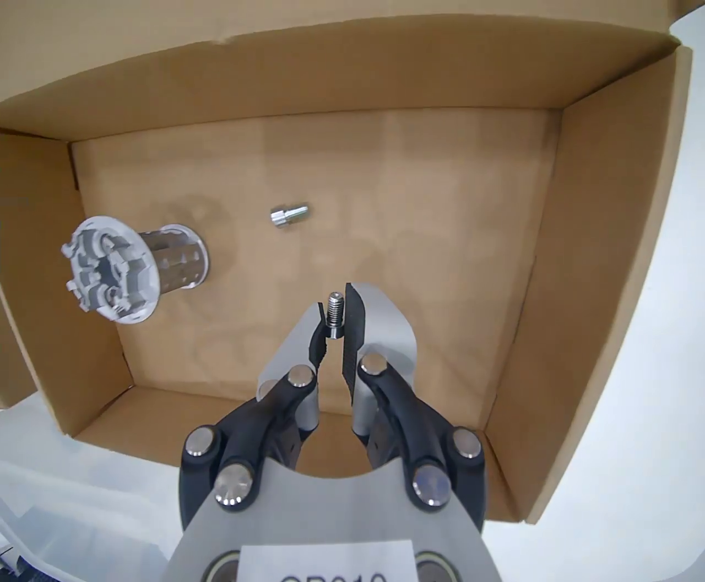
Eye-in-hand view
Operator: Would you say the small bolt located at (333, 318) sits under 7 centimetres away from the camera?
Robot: No.
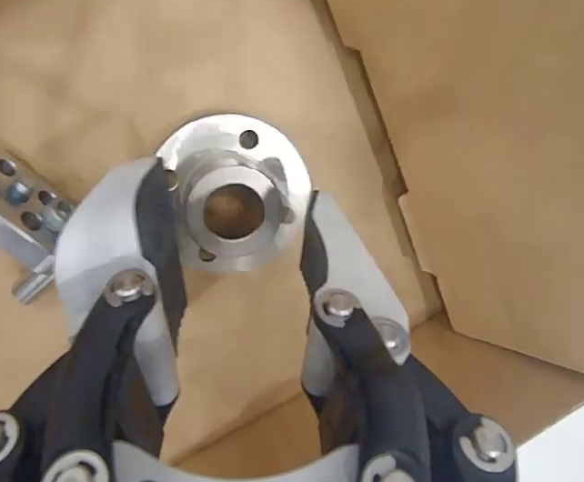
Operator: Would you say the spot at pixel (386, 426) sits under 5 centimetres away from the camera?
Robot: No.
